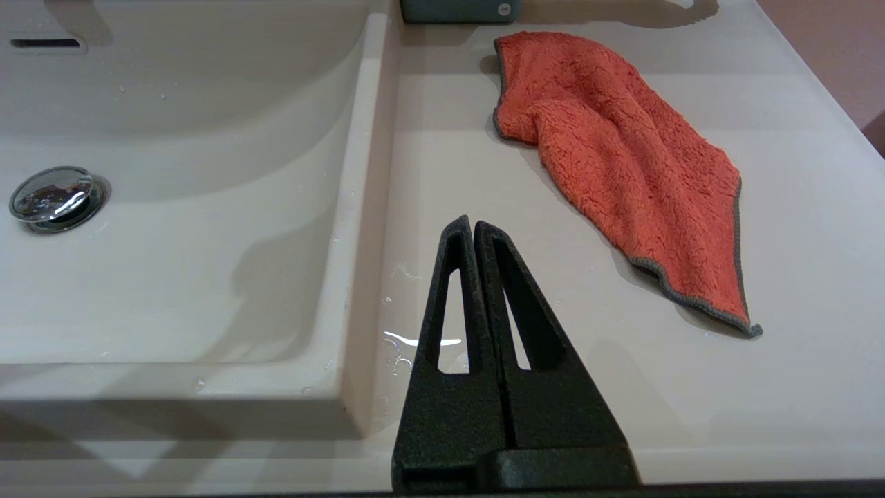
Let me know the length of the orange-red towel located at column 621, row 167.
24.8 cm end to end.

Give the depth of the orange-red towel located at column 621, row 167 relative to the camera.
The orange-red towel located at column 621, row 167 sits about 30.1 cm away.

